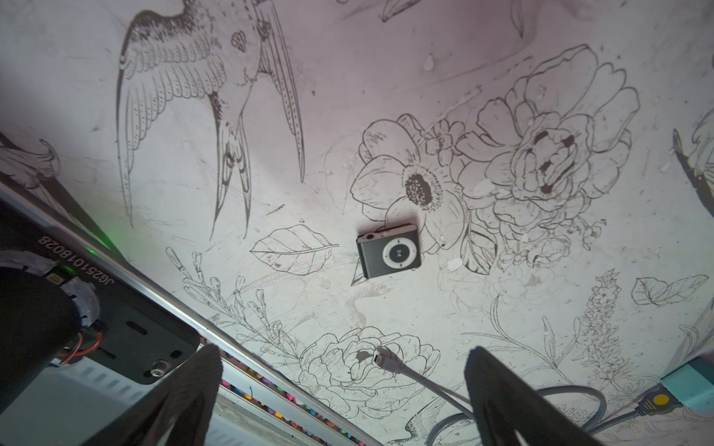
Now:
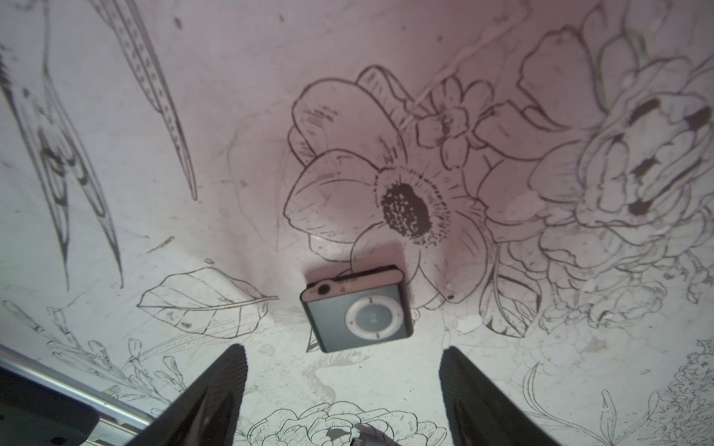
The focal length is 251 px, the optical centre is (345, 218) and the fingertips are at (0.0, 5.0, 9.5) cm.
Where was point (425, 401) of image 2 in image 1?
[426, 326]
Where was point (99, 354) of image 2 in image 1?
[214, 288]
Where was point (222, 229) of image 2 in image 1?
[313, 200]
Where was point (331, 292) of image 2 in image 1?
[375, 238]
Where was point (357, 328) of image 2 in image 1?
[389, 260]
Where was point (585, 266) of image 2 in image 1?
[521, 224]
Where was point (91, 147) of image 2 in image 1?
[252, 152]
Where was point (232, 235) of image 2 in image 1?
[318, 203]
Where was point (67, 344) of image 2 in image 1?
[196, 280]
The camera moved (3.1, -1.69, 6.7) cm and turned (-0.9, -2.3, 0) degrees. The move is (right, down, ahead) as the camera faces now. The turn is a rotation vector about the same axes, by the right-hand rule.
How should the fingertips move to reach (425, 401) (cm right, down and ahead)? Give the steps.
In image 1: (426, 326)
Lens distortion: small
With the camera's turn undone = (426, 326) rotated by (0.9, 2.3, 0) degrees = (437, 323)
Parallax in y = 323 - 401 = -78 px
Pixels from centre = 323 - 218 = 105 px
Depth = (focal length * move down - pixels from centre * move ahead) / parallax = (251 * (-1.69) - 105 * 6.7) / (-78) = (-424.19 - 703.5) / (-78) = -1127.69 / (-78) = 14.5 cm
Right of the camera: about 4.7 cm
Down from the camera: about 9.9 cm
Offset = (right, down, depth) - fingertips = (4.7, 9.9, 14.5) - (0.0, 5.0, 9.5) = (4.7, 4.9, 5.0) cm
Between the fingers? no
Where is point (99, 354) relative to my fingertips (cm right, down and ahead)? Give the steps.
In image 1: (214, 288)
Lens distortion: small
With the camera's turn undone = (214, 288) rotated by (0.9, 2.3, 0) degrees = (227, 282)
Parallax in x = 227 - 99 = 128 px
Pixels from centre = 227 - 345 = -118 px
Depth = (focal length * move right - pixels from centre * move ahead) / parallax = (251 * 3.1 - (-118) * 6.7) / 128 = (778.1 - (-790.6)) / 128 = 1568.7 / 128 = 12.3 cm
Right of the camera: about -12.1 cm
Down from the camera: about 6.3 cm
Offset = (right, down, depth) - fingertips = (-12.1, 6.3, 12.3) - (0.0, 5.0, 9.5) = (-12.1, 1.3, 2.8) cm
Between the fingers? no
